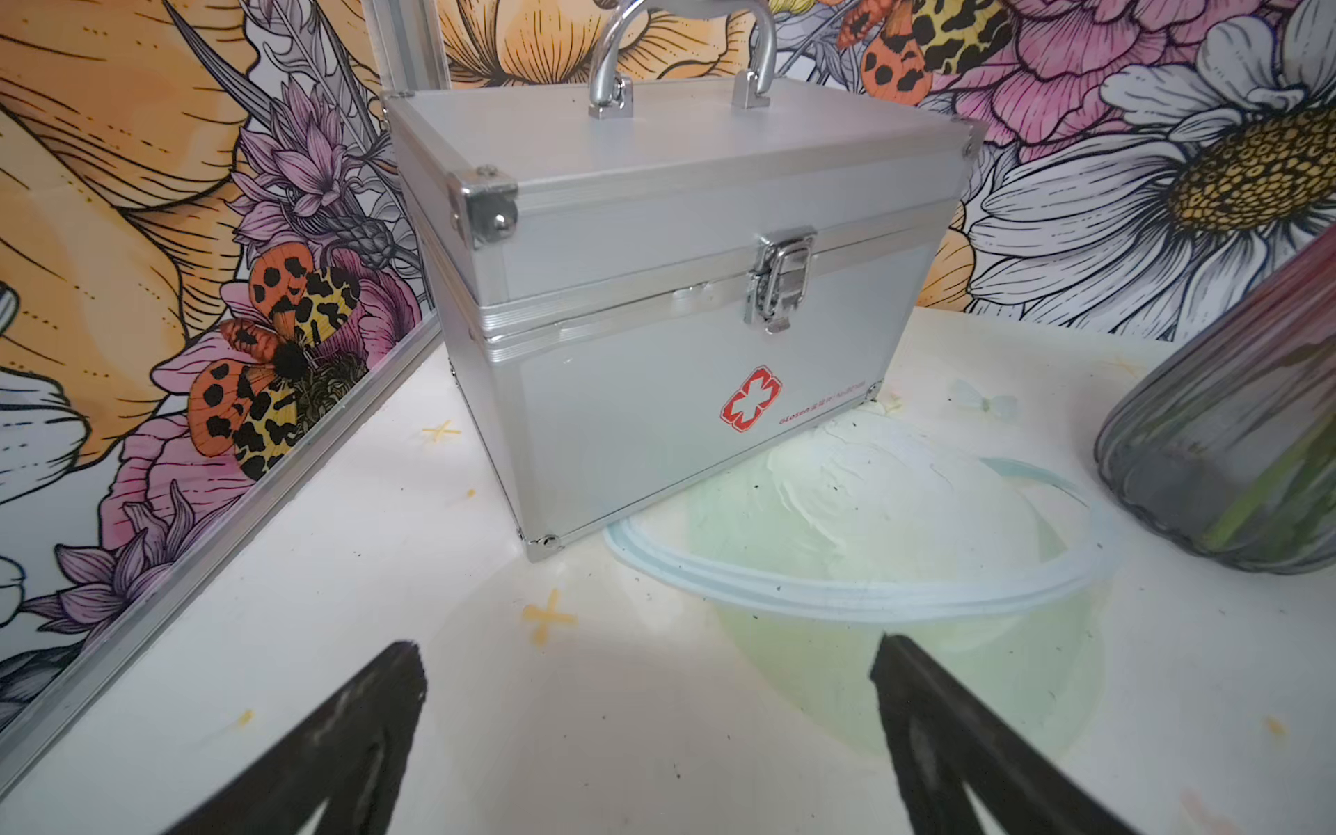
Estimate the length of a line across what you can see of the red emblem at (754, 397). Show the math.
True span ≈ 3.2 cm
Edge pixels: (730, 425), (773, 375)
Span in pixels = √((773 - 730)² + (425 - 375)²) = 66 px
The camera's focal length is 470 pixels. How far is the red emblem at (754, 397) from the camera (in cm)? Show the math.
Depth = focal length × true span / span in pixels = 470 × 3.2 / 66 = 22.8 cm
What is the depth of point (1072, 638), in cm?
20.6
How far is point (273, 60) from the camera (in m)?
0.281
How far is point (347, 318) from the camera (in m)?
0.363
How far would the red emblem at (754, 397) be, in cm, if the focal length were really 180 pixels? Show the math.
Depth = focal length × true span / span in pixels = 180 × 3.2 / 66 = 8.7 cm
